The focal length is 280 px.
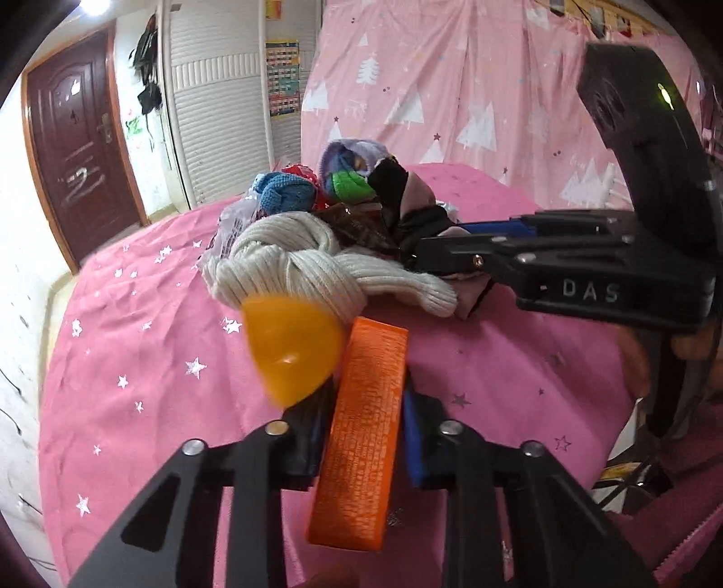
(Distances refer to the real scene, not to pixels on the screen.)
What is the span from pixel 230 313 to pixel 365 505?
13.6 cm

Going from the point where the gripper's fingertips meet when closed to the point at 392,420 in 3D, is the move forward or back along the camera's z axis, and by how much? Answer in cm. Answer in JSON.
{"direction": "back", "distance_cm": 4.0}

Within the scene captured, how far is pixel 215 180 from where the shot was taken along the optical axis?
5.503 feet

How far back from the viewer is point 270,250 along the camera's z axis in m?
0.12

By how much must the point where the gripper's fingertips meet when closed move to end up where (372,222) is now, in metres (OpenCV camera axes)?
(0.005, -0.084, 0.025)

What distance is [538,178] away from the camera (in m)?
0.87

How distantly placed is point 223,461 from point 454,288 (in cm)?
13.5

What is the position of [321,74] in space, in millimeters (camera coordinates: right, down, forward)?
(-242, -1347, 1170)

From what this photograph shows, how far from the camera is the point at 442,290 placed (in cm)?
14.3

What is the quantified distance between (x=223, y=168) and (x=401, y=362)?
215.3 cm

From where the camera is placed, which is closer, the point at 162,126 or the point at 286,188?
the point at 286,188

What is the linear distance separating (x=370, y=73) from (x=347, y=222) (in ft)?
4.71

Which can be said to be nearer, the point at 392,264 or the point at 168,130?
the point at 392,264

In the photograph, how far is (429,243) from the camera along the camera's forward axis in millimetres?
141

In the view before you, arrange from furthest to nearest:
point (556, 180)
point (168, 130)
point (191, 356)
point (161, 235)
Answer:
point (168, 130) > point (556, 180) > point (161, 235) > point (191, 356)

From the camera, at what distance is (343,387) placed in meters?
0.10

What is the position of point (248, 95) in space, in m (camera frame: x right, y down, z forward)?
(-0.827, -1.530, 1.435)

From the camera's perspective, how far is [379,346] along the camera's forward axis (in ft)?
0.37

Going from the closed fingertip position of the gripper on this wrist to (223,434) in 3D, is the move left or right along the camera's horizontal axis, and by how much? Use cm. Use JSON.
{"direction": "left", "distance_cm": 6.5}

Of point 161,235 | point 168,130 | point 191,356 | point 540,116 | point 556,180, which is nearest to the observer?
point 191,356

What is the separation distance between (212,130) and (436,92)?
58.36 inches

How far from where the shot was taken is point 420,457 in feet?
0.23

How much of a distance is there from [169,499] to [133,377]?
116 millimetres

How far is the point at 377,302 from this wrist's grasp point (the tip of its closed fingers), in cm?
5.3

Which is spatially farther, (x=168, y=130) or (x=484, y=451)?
(x=168, y=130)

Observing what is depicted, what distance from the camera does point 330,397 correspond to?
0.10 m

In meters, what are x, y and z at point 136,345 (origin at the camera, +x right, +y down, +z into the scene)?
(-0.149, 0.025, 0.136)
